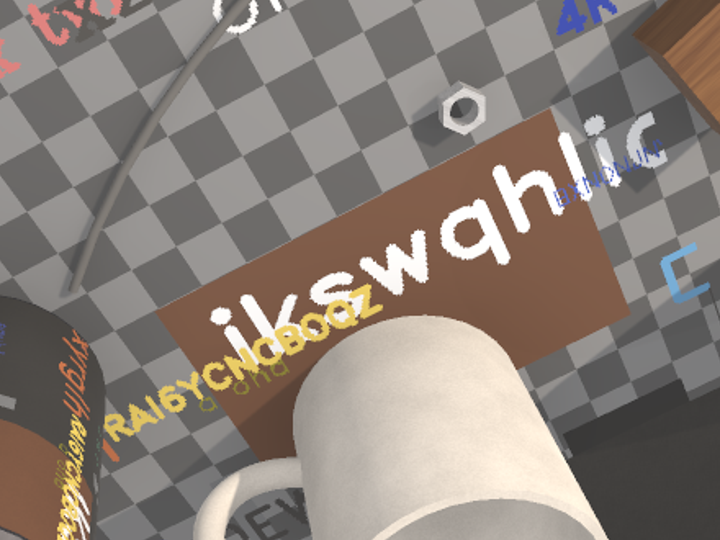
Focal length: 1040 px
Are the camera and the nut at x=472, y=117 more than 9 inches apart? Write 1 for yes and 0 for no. 1
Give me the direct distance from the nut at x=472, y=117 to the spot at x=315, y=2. Around 2.3 inches.
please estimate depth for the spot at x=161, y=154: Around 12.1 inches.
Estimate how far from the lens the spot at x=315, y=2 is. Around 11.6 inches.
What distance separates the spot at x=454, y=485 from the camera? Around 10.7 inches.
